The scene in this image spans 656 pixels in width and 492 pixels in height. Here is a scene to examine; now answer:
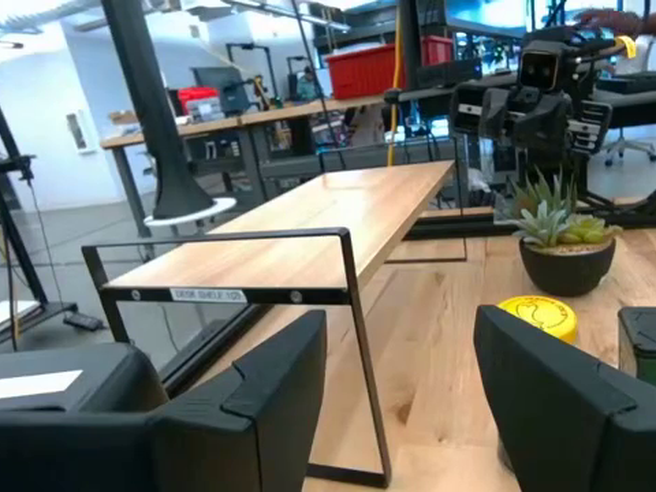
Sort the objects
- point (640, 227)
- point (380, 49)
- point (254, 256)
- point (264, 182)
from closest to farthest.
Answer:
point (254, 256) → point (640, 227) → point (380, 49) → point (264, 182)

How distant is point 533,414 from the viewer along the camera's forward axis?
0.241 ft

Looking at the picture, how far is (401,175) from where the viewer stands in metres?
0.55

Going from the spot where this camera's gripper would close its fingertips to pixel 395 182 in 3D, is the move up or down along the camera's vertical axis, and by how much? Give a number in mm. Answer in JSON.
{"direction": "up", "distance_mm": 94}

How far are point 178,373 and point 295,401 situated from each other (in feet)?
1.43

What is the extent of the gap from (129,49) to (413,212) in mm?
1835

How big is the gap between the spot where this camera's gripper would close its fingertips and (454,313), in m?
0.41

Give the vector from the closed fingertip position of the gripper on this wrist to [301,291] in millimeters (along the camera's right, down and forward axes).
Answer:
(-35, 7, 156)

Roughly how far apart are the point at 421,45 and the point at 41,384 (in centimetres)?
121.2

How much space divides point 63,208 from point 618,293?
18.189 ft

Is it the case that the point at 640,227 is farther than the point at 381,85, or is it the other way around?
the point at 381,85

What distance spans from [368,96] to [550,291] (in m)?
2.13

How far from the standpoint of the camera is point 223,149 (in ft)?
12.31

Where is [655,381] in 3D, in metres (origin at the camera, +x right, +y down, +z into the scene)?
(0.195, 0.081, 0.245)

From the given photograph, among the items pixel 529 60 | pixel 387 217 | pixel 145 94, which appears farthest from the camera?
pixel 145 94

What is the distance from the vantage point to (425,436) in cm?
32.9

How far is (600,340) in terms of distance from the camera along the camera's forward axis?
39.2 centimetres

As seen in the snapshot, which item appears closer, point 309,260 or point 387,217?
point 309,260

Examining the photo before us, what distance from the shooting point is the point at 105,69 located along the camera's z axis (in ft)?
15.72

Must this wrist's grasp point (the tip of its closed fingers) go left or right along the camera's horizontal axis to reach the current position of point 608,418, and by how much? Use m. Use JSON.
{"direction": "right", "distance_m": 0.017}

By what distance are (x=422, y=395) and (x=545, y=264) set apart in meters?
0.21

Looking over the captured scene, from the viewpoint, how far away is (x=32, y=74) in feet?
15.19

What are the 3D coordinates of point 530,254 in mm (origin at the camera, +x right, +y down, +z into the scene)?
(227, 10, 477)

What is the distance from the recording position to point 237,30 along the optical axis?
4922 mm

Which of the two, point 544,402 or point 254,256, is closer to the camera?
point 544,402

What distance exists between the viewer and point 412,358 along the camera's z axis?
42.8 cm

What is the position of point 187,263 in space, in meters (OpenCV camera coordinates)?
(-0.108, 0.013, 0.354)
